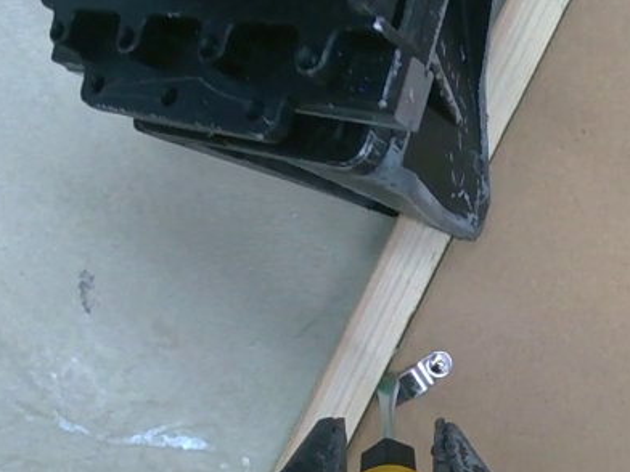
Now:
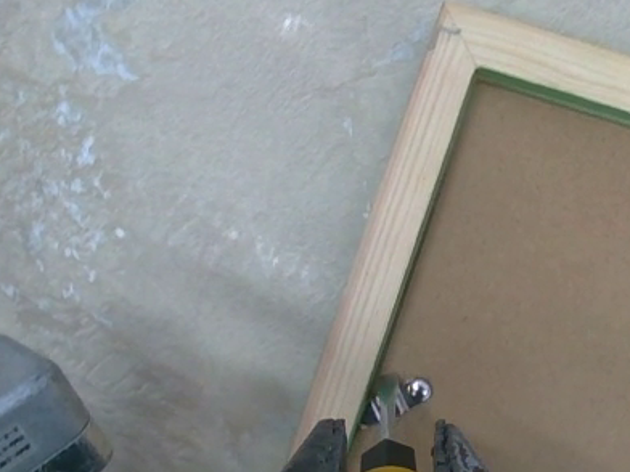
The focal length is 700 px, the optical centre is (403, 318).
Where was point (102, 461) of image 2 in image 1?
moved
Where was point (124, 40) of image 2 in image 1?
out of view
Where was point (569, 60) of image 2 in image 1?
out of view
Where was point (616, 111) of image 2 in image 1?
out of view
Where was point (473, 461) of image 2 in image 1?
on the gripper
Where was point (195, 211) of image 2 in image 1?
out of view
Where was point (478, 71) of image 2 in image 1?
out of view
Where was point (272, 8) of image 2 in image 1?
out of view
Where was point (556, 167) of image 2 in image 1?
out of view
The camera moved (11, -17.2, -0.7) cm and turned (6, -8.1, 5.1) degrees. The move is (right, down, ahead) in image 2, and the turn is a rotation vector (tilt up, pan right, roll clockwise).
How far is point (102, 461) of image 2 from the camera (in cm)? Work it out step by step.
In image 1: it moved, so can't triangulate
Estimated depth: about 13.1 cm
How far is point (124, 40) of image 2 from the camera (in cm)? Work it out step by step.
In image 1: out of view, so can't triangulate
Estimated depth: about 21.7 cm
